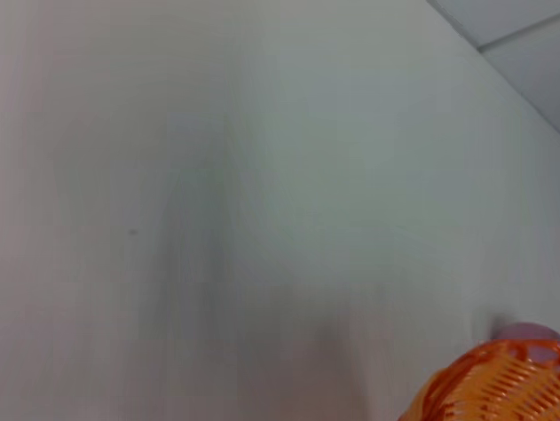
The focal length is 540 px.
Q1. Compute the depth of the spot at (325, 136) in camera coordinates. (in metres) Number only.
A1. 0.286

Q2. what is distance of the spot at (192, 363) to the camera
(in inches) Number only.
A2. 7.5

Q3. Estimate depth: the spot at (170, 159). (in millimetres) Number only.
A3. 205

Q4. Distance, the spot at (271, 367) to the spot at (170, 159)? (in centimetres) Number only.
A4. 9.2

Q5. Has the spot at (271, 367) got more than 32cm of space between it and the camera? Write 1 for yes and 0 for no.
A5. 0

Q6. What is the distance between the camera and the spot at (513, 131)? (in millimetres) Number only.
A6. 525

